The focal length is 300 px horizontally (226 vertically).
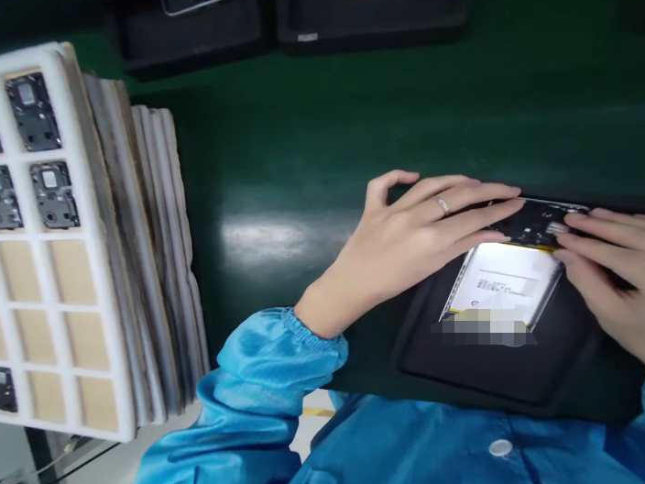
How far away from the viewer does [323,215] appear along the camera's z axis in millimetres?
303

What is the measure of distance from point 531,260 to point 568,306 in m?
0.059

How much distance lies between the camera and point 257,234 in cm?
31.9

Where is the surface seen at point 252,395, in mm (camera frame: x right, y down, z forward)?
(-64, 183, 244)

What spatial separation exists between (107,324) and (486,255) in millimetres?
339

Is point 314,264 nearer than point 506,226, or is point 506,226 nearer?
point 506,226

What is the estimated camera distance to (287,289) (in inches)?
12.53

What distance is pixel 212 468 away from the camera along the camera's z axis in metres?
0.201

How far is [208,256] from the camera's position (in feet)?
1.148

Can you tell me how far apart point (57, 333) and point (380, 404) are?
1.086 ft

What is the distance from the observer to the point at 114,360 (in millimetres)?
249

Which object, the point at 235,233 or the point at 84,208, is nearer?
the point at 84,208

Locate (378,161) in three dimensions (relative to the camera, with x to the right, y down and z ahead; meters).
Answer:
(0.052, -0.096, 0.291)

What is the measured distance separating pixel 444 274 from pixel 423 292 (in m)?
0.027

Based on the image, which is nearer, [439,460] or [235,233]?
[439,460]

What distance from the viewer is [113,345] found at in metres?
0.250

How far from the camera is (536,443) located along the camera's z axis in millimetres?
204

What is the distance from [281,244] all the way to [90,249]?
161mm

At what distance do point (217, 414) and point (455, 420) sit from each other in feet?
0.748

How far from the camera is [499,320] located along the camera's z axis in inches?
9.61

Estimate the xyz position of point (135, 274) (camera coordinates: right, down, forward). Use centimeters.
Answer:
(-17.2, 4.0, 27.3)
